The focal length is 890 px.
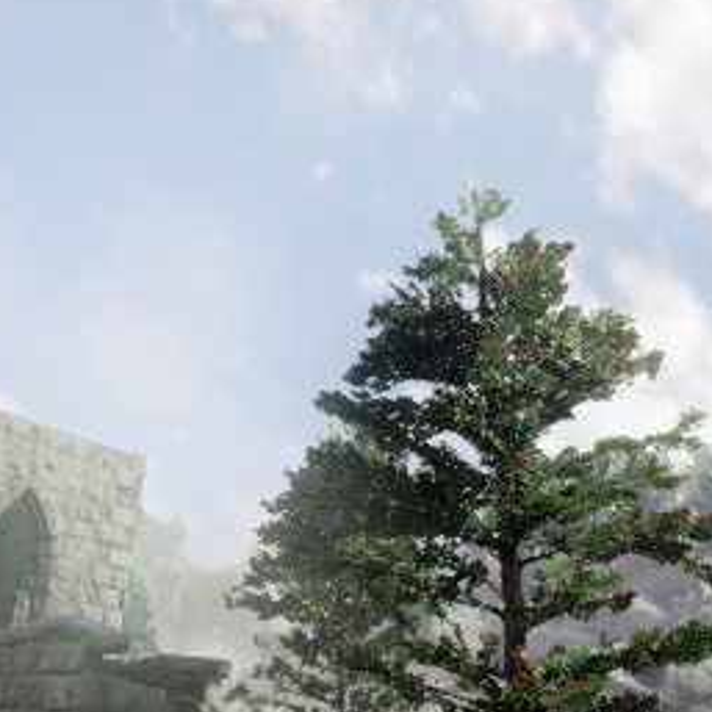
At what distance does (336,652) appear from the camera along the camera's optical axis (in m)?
23.5

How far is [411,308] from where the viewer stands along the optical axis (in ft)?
52.2

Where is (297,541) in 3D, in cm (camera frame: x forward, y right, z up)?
(1332, -90, -242)

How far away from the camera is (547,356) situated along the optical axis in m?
14.2

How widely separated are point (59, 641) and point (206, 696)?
325 centimetres

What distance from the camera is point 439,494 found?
1410 cm

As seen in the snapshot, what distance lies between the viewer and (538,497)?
12627 mm

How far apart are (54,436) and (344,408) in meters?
8.83

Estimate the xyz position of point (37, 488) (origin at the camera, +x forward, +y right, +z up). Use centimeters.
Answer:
(1966, -695, -267)

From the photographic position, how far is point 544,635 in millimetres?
73192

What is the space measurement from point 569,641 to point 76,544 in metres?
63.3

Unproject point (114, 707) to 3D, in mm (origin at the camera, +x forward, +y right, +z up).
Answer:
(13762, -3520, -4772)

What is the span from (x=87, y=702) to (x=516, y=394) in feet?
23.5

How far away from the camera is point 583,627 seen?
79048 millimetres

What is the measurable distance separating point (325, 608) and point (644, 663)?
11.3m

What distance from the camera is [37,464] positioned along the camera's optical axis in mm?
19825

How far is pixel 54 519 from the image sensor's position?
19823 millimetres
